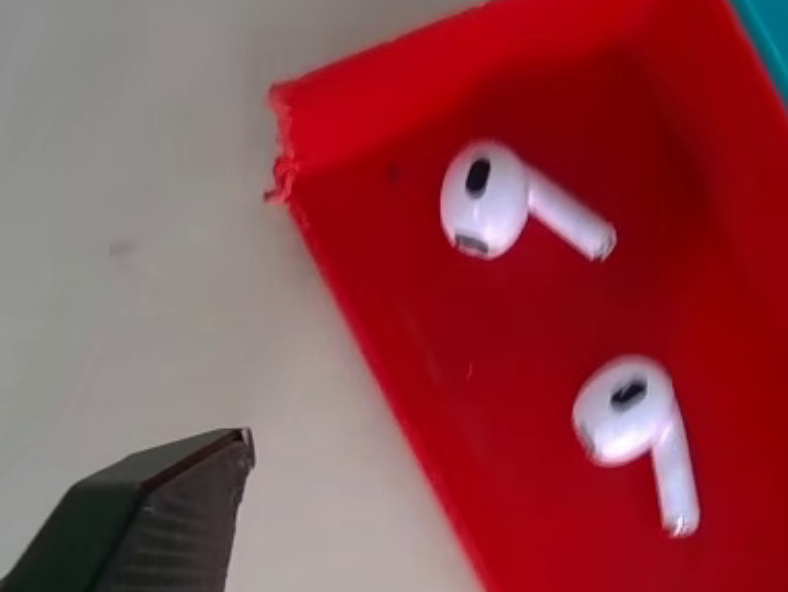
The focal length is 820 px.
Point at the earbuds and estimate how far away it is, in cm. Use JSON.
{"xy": [631, 419], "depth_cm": 18.7}
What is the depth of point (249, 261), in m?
0.191
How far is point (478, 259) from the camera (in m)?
0.198
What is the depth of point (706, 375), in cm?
20.7
